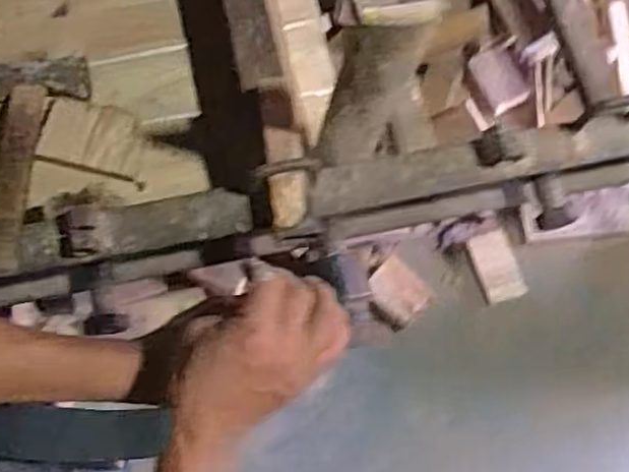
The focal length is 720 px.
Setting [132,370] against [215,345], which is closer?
[215,345]

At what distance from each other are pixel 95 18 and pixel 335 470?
3.207 ft

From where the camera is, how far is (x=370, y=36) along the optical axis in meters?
0.545

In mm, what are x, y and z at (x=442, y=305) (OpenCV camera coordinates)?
(279, 152, 1591)

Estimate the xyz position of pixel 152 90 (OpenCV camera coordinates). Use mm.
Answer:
(-195, -176, 861)

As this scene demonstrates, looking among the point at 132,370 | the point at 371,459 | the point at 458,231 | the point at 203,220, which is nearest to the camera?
the point at 132,370

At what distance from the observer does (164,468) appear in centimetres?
45.3

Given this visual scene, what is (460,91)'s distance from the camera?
1.661m

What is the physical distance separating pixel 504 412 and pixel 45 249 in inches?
42.99

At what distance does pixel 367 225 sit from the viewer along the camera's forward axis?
89.2cm

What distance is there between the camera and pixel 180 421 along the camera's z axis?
0.463m

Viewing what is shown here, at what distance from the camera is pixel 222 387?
0.471m

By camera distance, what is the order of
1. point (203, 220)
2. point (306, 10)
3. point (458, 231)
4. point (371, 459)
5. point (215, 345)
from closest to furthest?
point (215, 345) → point (203, 220) → point (306, 10) → point (371, 459) → point (458, 231)

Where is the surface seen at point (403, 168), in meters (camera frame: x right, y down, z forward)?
(0.098, -0.074, 0.796)

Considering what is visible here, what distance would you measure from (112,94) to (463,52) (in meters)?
0.976

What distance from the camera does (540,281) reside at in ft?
5.261

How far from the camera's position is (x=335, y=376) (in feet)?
5.018

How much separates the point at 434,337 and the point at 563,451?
0.338m

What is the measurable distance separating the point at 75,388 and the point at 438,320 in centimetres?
117.3

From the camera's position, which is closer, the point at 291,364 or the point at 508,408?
the point at 291,364

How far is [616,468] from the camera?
1474 mm

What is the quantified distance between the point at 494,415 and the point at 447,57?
0.786m

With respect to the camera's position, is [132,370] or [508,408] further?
[508,408]
